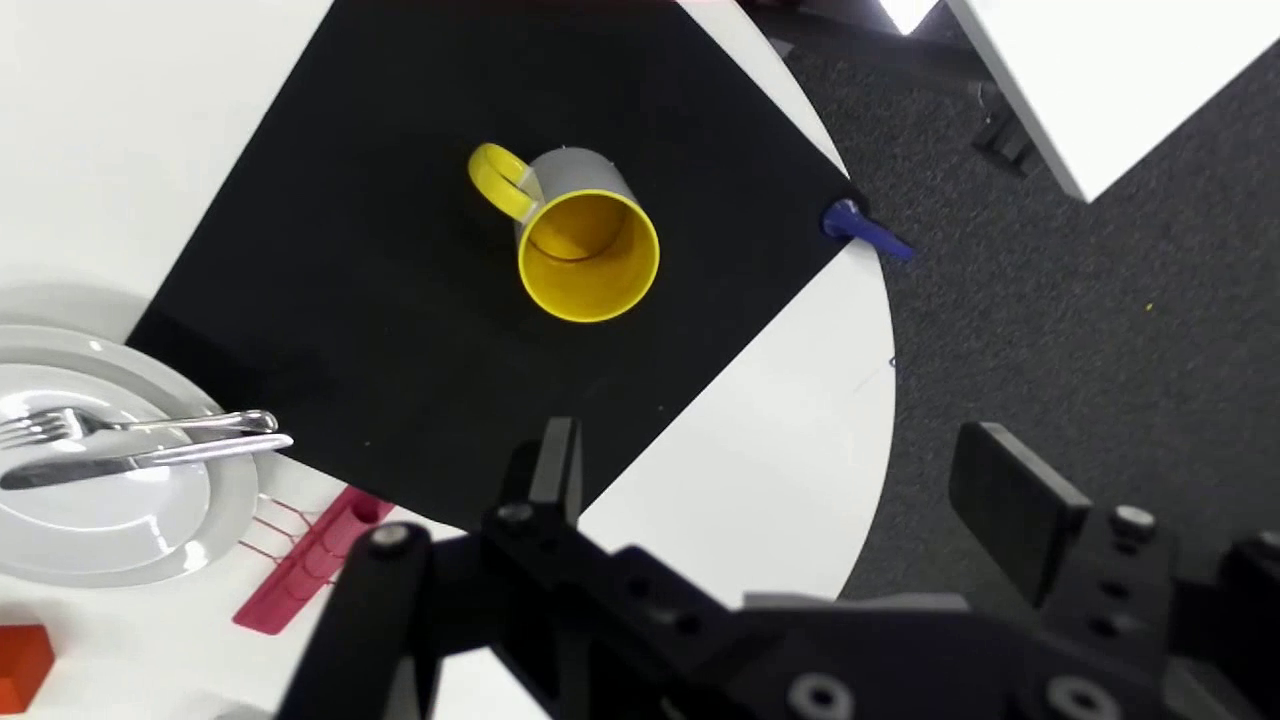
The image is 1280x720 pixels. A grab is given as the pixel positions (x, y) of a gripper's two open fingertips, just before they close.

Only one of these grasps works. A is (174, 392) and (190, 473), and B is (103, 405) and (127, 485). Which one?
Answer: A

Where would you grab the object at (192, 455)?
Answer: [[209, 389], [219, 468]]

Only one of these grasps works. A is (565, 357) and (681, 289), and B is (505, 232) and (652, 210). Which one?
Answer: B

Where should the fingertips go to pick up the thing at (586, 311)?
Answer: [[511, 232], [628, 177]]

